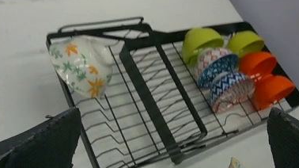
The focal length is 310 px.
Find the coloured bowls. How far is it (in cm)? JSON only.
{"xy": [225, 77], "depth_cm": 69.2}
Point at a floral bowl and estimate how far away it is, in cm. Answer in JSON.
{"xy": [79, 66], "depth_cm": 47.8}
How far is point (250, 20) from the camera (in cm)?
105.1
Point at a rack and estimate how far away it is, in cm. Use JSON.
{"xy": [142, 120], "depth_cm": 65.9}
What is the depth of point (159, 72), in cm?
74.2
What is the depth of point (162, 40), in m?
0.754
